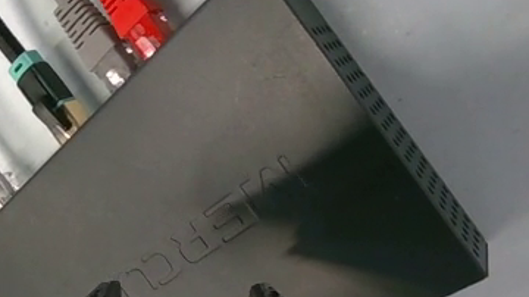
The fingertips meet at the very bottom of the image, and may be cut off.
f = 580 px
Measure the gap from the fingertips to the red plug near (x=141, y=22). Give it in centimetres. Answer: roughly 8.1cm
